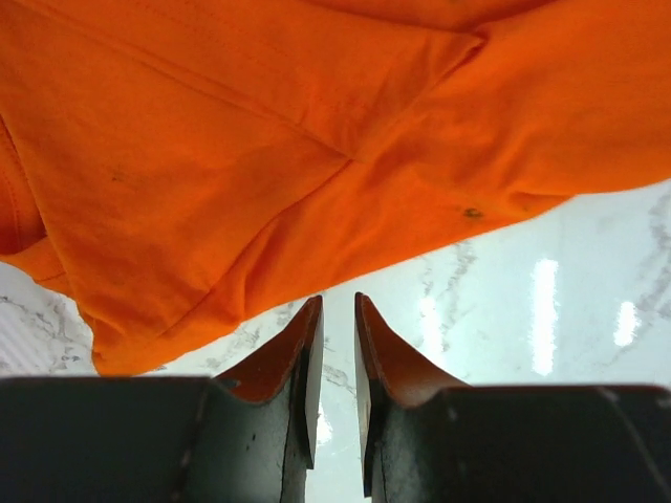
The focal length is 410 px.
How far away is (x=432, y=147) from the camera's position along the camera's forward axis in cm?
18.4

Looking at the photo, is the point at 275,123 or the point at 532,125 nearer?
the point at 275,123

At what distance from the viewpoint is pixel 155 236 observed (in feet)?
0.578

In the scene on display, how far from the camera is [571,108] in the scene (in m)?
0.188

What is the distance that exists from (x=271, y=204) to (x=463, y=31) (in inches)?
4.20

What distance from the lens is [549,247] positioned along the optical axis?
230mm

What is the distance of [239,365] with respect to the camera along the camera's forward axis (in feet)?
0.282

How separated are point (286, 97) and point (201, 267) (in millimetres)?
85

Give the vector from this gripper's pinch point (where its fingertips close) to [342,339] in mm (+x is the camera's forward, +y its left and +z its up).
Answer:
(88, -2, -31)

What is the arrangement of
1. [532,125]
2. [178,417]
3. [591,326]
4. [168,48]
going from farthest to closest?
[591,326], [532,125], [168,48], [178,417]

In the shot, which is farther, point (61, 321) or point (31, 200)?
point (61, 321)

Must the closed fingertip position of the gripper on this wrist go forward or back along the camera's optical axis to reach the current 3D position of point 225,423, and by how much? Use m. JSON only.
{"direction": "back", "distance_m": 0.110}

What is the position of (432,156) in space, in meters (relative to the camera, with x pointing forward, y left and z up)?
(0.186, -0.041, 0.044)

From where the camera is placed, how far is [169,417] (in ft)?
0.105

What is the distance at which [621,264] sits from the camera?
246mm

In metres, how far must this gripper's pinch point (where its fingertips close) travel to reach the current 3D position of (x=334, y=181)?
0.061

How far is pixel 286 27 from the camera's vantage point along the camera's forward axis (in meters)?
0.152

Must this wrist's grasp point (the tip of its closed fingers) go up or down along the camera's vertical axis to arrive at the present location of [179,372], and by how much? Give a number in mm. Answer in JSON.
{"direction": "down", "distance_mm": 48}

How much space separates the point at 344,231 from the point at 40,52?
0.134 metres

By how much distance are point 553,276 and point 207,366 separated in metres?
0.207

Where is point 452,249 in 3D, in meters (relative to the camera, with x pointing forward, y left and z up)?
(0.219, -0.059, 0.002)

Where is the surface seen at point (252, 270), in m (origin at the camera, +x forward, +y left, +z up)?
(0.195, 0.042, -0.008)

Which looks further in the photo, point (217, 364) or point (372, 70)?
point (217, 364)

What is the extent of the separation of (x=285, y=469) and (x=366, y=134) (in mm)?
142

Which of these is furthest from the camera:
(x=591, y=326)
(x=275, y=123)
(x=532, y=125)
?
(x=591, y=326)

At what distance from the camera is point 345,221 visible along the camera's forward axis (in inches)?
7.68

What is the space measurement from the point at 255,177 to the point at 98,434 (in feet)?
0.501
